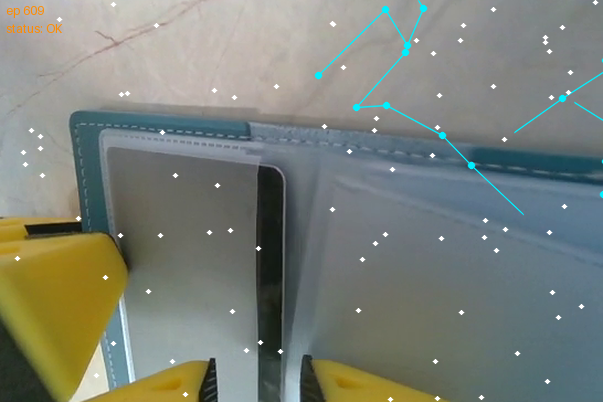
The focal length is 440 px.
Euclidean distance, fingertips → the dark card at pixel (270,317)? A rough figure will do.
0.02 metres
